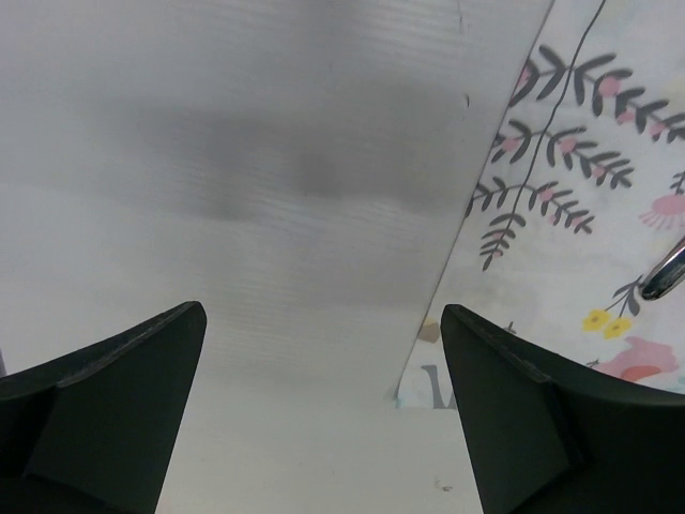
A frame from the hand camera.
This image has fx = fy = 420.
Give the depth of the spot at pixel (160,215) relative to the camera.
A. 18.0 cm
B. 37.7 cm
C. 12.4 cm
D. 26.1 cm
A.
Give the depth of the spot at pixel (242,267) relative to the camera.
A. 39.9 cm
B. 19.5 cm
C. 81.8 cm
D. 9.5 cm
B.
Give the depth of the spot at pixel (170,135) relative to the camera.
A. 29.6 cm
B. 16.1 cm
B.
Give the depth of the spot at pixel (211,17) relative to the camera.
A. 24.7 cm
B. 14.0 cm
B.
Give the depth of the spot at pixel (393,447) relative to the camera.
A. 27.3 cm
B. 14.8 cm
A.
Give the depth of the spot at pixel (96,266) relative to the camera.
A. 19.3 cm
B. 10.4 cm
A.
